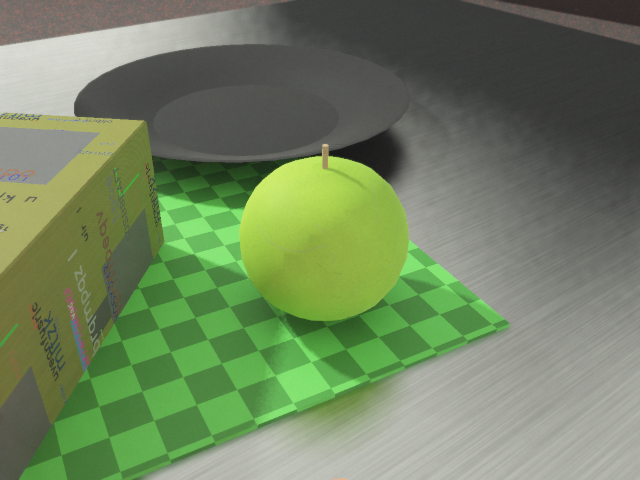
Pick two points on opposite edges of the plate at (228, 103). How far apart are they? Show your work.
True size ~ 23.6 cm
Opposite edges: (74, 103), (408, 103)
Size in the image = 408 - 74 = 334 px
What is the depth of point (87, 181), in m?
0.25
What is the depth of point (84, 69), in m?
0.59
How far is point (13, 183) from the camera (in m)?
0.25
